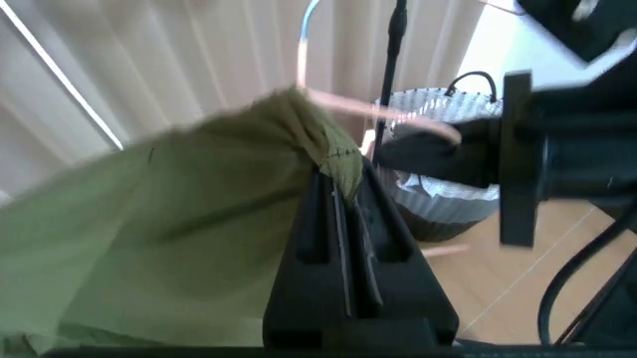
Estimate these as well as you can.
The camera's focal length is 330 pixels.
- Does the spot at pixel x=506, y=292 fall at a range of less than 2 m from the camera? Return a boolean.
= true
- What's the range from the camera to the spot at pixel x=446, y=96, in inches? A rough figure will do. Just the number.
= 42
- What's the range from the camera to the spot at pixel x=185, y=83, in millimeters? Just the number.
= 664
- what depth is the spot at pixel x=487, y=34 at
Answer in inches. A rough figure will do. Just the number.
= 47
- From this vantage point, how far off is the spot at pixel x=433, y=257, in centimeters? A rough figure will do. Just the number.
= 117
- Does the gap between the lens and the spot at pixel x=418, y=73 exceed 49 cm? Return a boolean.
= true
